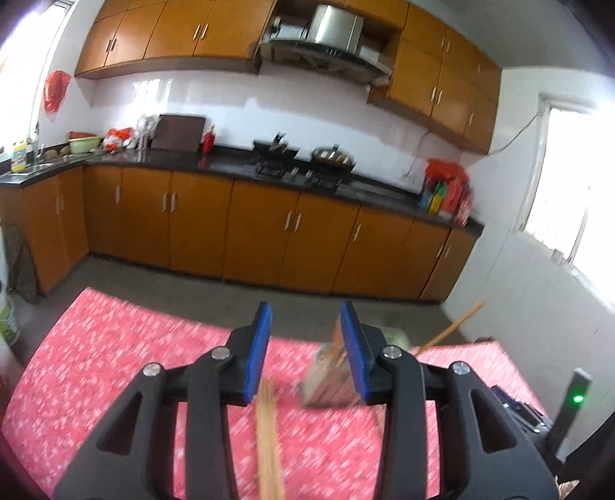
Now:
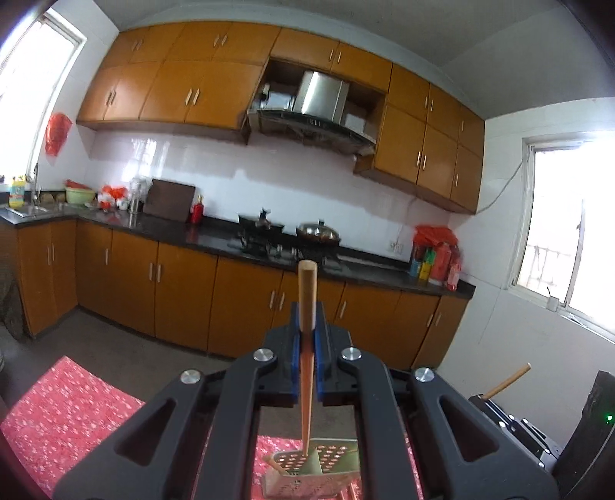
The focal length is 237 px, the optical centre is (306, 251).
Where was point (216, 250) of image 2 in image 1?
[231, 175]
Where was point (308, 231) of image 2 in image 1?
[323, 155]
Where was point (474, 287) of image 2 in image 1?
[483, 225]
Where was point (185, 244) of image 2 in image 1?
[199, 170]
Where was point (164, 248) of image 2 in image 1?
[178, 176]
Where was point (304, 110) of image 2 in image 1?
[317, 40]
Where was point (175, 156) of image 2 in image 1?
[183, 91]
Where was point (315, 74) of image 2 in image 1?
[329, 7]
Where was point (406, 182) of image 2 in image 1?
[420, 115]
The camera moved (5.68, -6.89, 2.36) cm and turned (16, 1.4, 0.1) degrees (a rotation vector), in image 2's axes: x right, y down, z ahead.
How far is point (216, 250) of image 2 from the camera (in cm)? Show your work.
In image 1: (231, 175)
Lens distortion: small
Without the rotation = (231, 175) rotated by (-16, -1.4, -0.1) degrees = (228, 243)
Parallax in x = 228 − 216 = 12 px
Pixels from centre = 228 − 306 = -78 px
Depth = (focal length × move right − pixels from centre × move ahead) ÷ parallax = (237 × 5.68 − (-78) × 2.36) ÷ 12 = (1346.16 − (-184.08)) ÷ 12 = 1530.24 ÷ 12 = 127.5 cm
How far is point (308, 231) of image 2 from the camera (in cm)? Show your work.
In image 1: (323, 155)
Lens distortion: small
Without the rotation = (323, 155) rotated by (-16, -1.4, -0.1) degrees = (316, 226)
Parallax in x = 316 − 308 = 8 px, too small to triangulate
Depth ≈ 154.1 cm
